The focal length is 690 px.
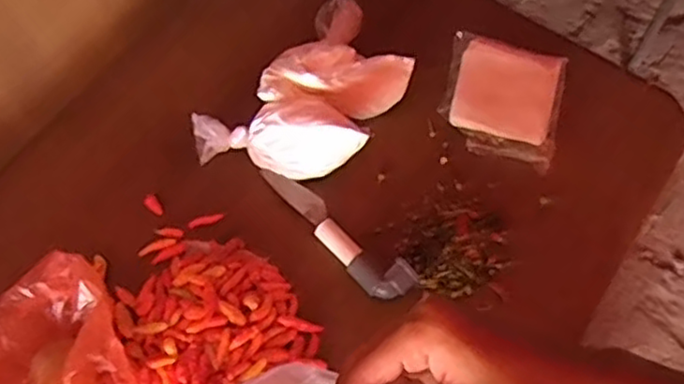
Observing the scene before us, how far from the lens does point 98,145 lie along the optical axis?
803 mm

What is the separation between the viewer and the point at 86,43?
87.4 cm

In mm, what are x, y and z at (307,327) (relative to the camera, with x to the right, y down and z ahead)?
(-34, 133, 681)

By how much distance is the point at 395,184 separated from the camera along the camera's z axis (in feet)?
2.492

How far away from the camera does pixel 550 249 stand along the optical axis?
731 millimetres

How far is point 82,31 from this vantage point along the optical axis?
863 millimetres

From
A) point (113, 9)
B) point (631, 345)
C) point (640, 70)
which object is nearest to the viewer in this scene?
point (113, 9)

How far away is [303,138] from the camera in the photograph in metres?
0.700

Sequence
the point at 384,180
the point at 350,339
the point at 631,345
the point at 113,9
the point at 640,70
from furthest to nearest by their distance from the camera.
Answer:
the point at 640,70, the point at 631,345, the point at 113,9, the point at 384,180, the point at 350,339

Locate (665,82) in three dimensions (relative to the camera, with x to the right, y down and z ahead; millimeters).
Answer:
(780, -263, 1671)

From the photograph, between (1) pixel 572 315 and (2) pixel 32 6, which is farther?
(2) pixel 32 6

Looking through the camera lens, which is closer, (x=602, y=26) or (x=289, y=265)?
(x=289, y=265)

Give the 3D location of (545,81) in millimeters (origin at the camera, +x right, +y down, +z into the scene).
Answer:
(230, -125, 783)

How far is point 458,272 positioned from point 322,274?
5.42 inches

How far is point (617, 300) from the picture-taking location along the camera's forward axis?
146.5 cm

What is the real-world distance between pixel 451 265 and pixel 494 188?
10.2 cm

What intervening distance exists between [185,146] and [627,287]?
1.083 m

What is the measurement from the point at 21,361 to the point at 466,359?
0.494 metres

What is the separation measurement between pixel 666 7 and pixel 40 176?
1.577 m

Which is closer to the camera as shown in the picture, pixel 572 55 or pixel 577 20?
pixel 572 55

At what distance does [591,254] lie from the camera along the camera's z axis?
735 mm

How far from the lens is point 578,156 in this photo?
76.1 cm

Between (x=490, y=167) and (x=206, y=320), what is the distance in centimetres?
34.1
